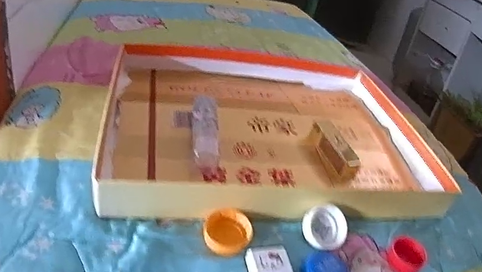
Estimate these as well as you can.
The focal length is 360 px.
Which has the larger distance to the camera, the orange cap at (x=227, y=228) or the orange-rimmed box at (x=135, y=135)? The orange-rimmed box
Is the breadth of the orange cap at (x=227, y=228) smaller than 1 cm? No
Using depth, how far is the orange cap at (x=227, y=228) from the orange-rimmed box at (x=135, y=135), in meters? Around 0.120 m
